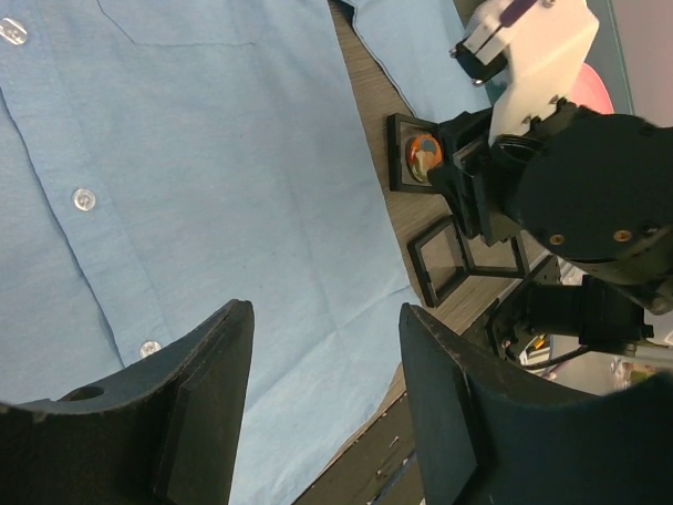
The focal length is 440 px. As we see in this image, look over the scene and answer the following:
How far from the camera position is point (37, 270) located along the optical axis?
214 millimetres

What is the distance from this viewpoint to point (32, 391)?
0.21 metres

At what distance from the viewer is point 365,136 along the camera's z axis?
1.222 ft

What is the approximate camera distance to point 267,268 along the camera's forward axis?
0.997 ft

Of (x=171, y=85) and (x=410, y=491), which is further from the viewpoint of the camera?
(x=410, y=491)

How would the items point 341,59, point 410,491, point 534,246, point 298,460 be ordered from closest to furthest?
point 298,460 → point 341,59 → point 410,491 → point 534,246

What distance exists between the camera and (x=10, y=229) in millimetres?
208

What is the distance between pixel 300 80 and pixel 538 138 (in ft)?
0.58

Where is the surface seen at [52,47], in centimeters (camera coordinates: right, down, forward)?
(-14.5, -10.5, 21.9)

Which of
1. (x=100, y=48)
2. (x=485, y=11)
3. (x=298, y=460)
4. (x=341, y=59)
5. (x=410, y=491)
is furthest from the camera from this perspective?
(x=410, y=491)

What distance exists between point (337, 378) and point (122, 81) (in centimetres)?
25.2

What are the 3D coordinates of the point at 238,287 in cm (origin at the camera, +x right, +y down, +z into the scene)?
(-6.5, 2.3, 28.9)

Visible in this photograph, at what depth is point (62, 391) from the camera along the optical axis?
0.22m

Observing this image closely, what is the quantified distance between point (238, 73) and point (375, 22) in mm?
159

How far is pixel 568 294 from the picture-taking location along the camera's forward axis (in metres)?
0.51

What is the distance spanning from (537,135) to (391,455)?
29.5 centimetres

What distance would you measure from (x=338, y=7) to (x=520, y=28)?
0.20 meters

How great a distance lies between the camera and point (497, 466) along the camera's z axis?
0.06 meters

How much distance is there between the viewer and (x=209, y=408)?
0.10 meters

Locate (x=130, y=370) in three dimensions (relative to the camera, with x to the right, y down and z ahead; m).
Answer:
(-0.041, 0.024, 0.086)

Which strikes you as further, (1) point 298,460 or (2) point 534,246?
(2) point 534,246
